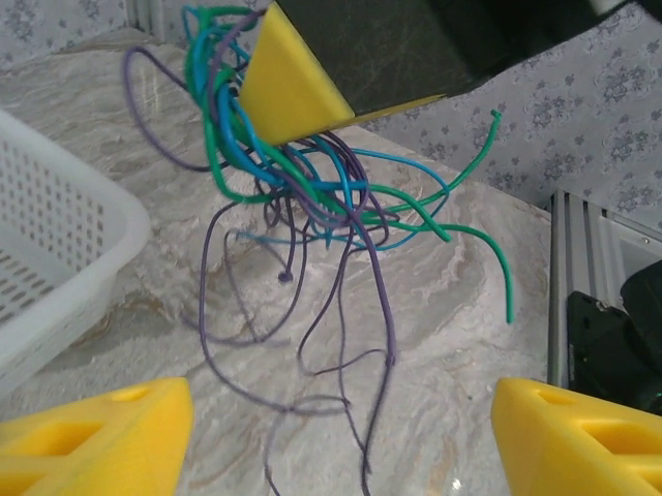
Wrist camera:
Between the point at <159, 181> and the point at <16, 402>, the one lying at greater depth is the point at <159, 181>.
Between the point at <164, 300> and the point at <605, 148>, the one lying at greater depth is the point at <605, 148>.
Between the point at <449, 67> and the point at <80, 252>, the one lying at greater depth is the point at <80, 252>.
The point at <16, 402> and the point at <159, 181> are 9 inches apart.
The depth at the point at <226, 443> is 11 inches.
Measured in 3D, the distance from the point at <164, 300> to the point at <605, 148> is 23 inches.
